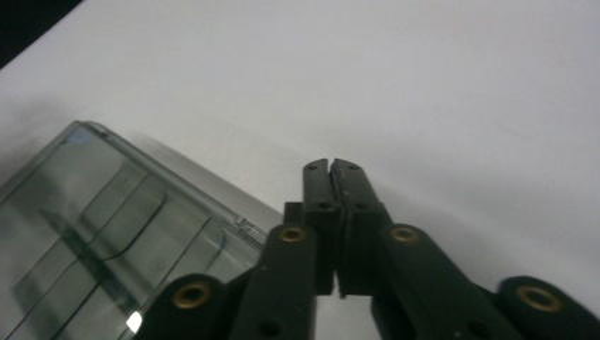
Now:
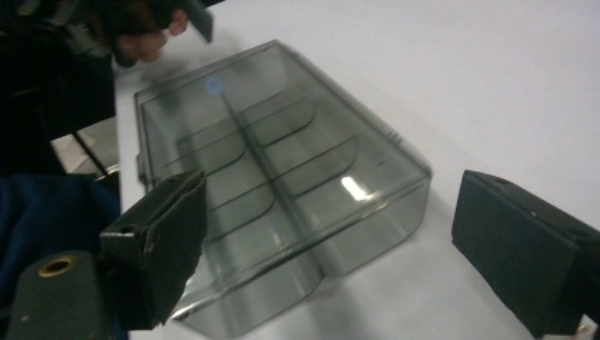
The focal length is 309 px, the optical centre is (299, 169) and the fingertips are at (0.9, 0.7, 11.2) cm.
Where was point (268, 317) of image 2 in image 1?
out of view
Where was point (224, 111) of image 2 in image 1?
[52, 234]
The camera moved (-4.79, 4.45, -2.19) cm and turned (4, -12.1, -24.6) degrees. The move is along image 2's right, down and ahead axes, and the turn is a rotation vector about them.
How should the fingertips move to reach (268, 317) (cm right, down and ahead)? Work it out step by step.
Match in image 1: out of view, so can't triangulate
Depth ≈ 15.3 cm
Right of the camera = (x − centre x) × depth ÷ focal length = (268 − 299) × 15.3 ÷ 309 = -1.5 cm
Down from the camera = (y − centre y) × depth ÷ focal length = (317 − 169) × 15.3 ÷ 309 = 7.3 cm
From the fingertips = (right, down, depth) − fingertips = (-1.5, 7.3, 15.3) − (0.9, 0.7, 11.2) = (-2.4, 6.6, 4.1) cm
Between the fingers? no
